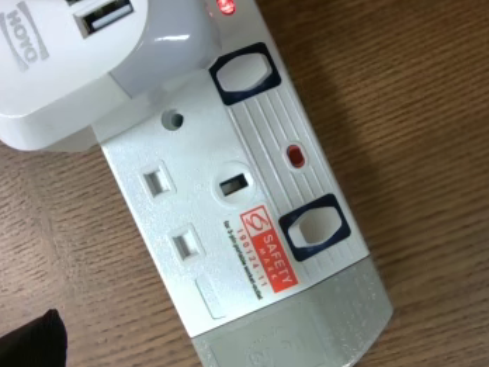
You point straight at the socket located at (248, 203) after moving 12mm to the left and 1mm up.
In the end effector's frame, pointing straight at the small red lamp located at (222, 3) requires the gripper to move up.
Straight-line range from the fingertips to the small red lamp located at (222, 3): 106mm.
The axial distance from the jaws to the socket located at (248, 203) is 58mm.
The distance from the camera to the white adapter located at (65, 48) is 113mm.
